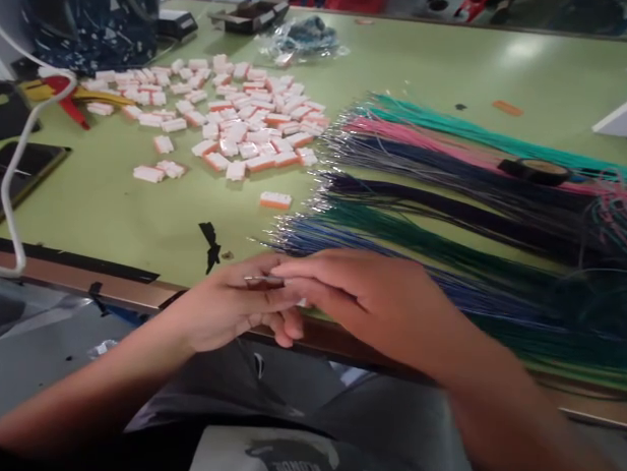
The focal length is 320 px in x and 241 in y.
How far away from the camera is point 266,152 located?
1.284 feet

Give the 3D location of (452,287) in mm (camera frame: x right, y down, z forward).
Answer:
(120, 62, 328)

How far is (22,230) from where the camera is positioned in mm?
269

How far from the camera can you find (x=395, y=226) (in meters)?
0.357

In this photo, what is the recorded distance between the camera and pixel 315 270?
0.613 ft

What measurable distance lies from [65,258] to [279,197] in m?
0.233

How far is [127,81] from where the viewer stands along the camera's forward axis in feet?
1.473

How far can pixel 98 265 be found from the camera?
0.267 m

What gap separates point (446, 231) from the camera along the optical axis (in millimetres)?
371

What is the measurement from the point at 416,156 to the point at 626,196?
0.623ft

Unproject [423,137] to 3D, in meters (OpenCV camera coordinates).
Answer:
(0.134, -0.166, 0.463)

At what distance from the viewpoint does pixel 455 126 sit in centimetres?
49.9

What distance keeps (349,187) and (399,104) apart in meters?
0.244

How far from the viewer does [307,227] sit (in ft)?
1.100

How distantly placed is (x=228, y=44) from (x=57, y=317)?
2.459ft

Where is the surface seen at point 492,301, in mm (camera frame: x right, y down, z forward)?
(151, 77, 329)
